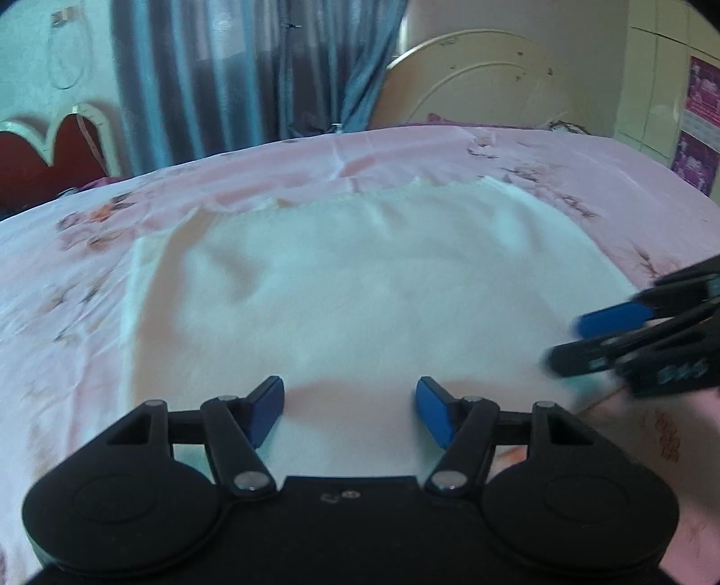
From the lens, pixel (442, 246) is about 9.6 inches away.
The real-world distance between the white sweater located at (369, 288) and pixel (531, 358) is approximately 4.4 inches.
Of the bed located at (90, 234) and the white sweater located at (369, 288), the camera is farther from the bed.
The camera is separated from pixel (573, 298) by 8.0 inches.
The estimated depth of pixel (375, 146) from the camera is 16.3 inches.
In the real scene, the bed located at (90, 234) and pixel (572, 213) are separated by 20.6 inches, point to point.
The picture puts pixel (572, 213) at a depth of 11.8 inches.
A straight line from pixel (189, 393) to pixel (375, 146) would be 15.0 inches long.
